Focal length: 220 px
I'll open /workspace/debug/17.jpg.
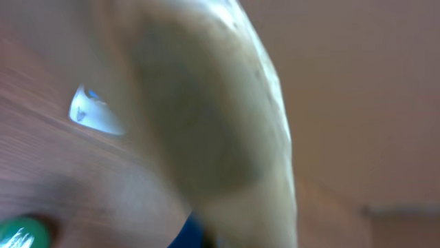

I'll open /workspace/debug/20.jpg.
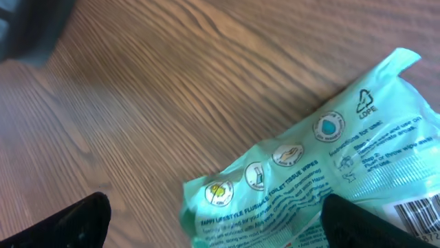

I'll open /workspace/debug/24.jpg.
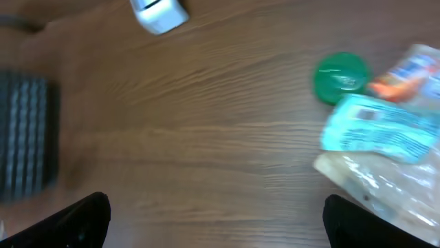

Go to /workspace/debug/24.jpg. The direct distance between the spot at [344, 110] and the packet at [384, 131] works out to 2.2 inches.
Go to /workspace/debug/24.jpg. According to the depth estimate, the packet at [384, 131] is 9.9 inches from the camera.
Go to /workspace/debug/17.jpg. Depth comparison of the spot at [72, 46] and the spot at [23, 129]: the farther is the spot at [72, 46].
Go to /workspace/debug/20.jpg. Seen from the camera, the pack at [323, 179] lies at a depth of 4.0 inches.
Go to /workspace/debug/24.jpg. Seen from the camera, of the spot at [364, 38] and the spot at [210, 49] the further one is the spot at [210, 49].
